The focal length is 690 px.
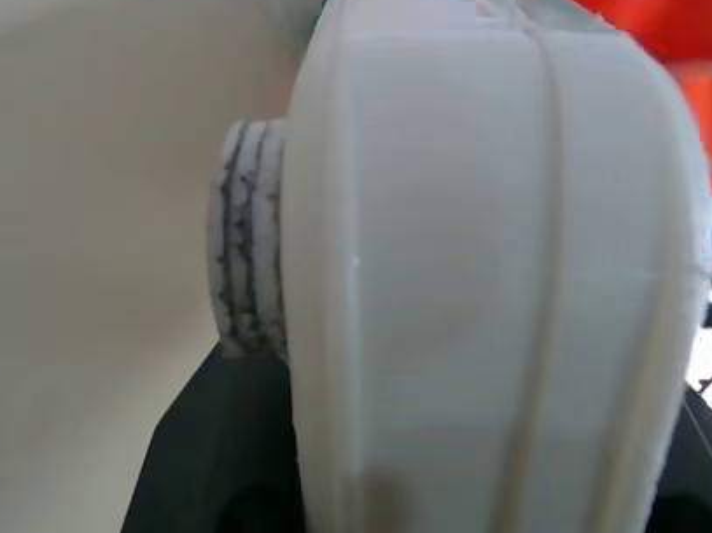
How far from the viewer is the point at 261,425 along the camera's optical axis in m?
0.066

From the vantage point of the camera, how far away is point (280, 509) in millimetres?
62

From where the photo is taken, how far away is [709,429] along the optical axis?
0.068 meters

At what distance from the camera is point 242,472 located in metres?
0.062

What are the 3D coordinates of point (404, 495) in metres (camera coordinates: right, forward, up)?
(0.004, 0.055, -0.018)

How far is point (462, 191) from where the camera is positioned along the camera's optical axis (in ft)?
0.171

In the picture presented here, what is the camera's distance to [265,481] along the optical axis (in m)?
0.062

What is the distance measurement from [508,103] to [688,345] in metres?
0.024

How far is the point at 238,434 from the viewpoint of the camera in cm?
6.5

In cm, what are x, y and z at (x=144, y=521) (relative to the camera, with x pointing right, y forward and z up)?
(-1.8, 6.0, -2.2)

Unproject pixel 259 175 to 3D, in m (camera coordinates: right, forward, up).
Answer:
(-0.008, 0.058, 0.008)

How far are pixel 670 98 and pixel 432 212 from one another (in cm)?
2.2

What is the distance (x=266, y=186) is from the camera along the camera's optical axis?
5.8cm

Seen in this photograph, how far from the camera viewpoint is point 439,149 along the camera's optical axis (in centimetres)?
5.2
